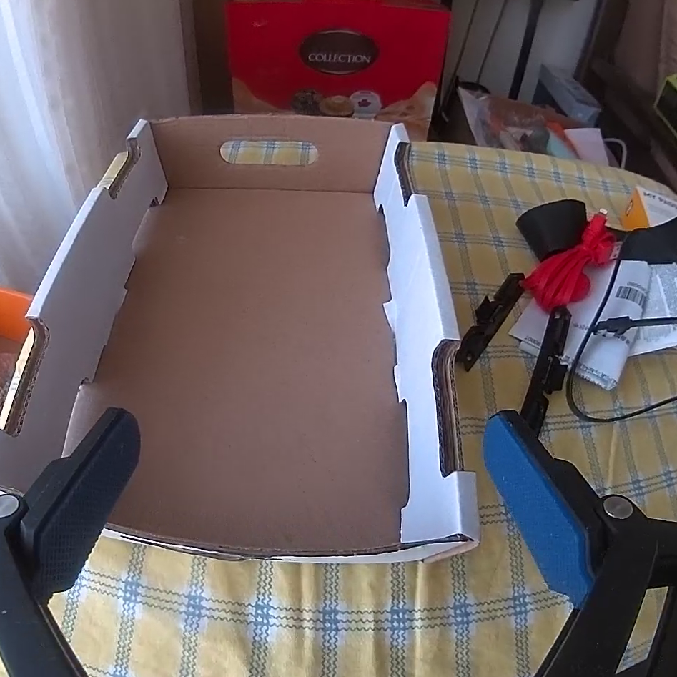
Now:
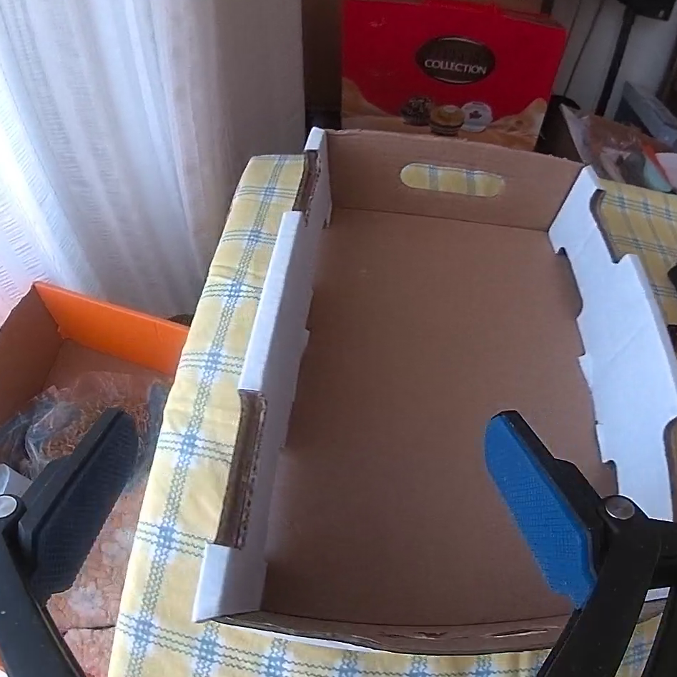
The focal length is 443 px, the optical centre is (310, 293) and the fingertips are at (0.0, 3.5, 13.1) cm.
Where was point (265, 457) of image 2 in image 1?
[48, 374]
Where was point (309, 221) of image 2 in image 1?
[119, 196]
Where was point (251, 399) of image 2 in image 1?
[36, 327]
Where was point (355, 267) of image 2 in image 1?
[174, 236]
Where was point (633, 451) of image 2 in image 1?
[413, 386]
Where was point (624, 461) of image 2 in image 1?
[410, 399]
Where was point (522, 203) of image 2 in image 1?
[339, 167]
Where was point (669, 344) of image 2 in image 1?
[444, 277]
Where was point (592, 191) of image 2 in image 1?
[395, 146]
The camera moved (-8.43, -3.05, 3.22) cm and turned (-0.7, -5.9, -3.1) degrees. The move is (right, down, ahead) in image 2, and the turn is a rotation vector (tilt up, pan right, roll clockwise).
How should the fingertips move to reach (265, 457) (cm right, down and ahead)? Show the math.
Same point in image 1: (48, 374)
Lens distortion: too large to triangulate
Depth ≈ 15.5 cm
Right of the camera ≈ -1.7 cm
Down from the camera ≈ 6.0 cm
From the fingertips = (right, down, depth) - fingertips = (-1.7, 6.0, 15.5) - (0.0, 3.5, 13.1) = (-1.7, 2.5, 2.4) cm
If I closed now, would that point be between the fingertips? no
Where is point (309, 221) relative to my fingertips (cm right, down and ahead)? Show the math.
Same point in image 1: (119, 196)
Lens distortion: too large to triangulate
Depth ≈ 22.2 cm
Right of the camera = (x - centre x) × depth / focal length = (309 - 310) × 22.2 / 443 = -0.1 cm
Down from the camera = (y - centre y) × depth / focal length = (221 - 293) × 22.2 / 443 = -3.6 cm
From the fingertips = (right, down, depth) - fingertips = (-0.1, -3.6, 22.2) - (0.0, 3.5, 13.1) = (-0.1, -7.1, 9.1) cm
If I closed now, would that point be between the fingertips? no
